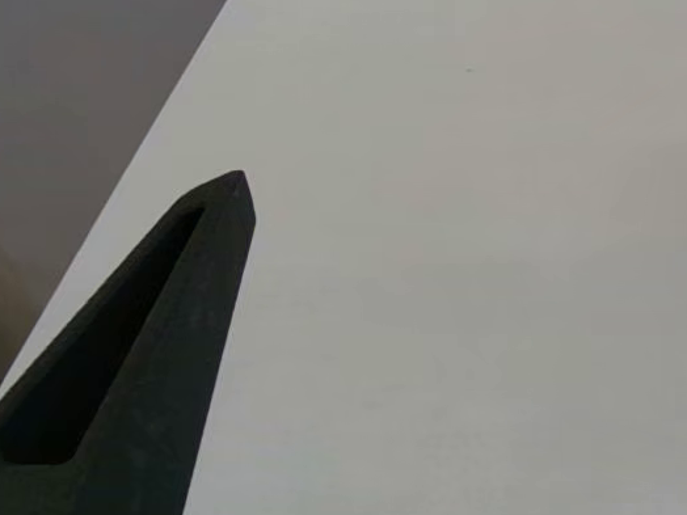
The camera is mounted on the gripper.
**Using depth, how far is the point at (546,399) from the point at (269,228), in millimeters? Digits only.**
179

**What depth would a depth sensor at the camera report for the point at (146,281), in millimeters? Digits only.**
100

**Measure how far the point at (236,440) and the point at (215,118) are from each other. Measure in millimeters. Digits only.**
244

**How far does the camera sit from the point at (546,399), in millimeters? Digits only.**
333

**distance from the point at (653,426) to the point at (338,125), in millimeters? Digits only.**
271

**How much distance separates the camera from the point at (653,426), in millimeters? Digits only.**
311

